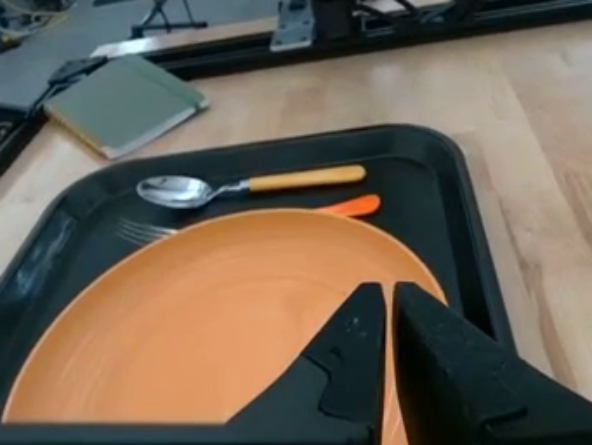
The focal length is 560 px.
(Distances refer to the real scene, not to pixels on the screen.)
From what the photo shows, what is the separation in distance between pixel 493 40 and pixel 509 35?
0.019 m

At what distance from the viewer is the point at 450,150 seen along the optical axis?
0.428 meters

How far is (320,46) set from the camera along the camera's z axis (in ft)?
2.156

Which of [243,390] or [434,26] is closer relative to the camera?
[243,390]

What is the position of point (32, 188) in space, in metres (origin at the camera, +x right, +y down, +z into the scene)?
(-0.259, -0.034, 0.575)

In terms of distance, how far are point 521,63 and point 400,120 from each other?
15.3 cm

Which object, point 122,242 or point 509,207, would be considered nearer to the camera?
point 509,207

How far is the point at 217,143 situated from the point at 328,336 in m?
0.499

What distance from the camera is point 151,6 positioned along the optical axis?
403.5cm

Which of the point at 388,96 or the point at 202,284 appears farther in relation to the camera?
the point at 388,96

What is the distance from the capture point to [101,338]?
1.204ft

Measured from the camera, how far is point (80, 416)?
32.6 centimetres

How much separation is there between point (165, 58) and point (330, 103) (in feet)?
0.912

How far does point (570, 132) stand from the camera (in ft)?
1.470

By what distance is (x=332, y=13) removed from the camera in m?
0.651

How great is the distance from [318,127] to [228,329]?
24.9 centimetres

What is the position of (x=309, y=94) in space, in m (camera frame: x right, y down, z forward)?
(0.016, -0.137, 0.602)

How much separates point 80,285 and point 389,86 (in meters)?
0.351

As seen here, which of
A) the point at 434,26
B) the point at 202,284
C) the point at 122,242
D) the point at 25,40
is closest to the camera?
the point at 202,284

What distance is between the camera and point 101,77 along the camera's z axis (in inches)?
27.39

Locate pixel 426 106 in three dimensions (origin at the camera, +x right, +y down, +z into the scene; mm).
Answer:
(126, -111, 531)

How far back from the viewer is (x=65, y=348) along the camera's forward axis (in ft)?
1.163

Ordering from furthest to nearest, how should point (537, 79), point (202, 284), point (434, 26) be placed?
point (434, 26)
point (537, 79)
point (202, 284)
